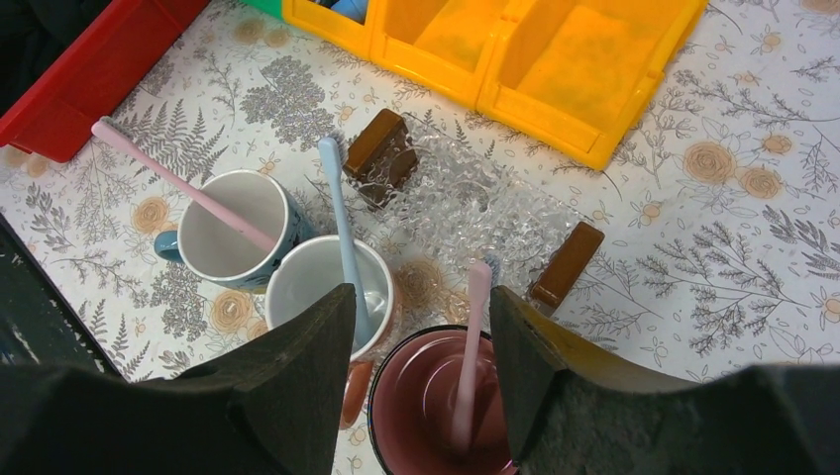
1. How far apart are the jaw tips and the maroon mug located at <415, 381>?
~112 mm
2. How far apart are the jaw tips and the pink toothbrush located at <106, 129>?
~235 mm
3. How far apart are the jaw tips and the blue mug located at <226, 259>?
~221 mm
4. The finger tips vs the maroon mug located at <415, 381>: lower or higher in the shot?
higher
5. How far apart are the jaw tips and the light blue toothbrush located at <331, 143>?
~109 mm
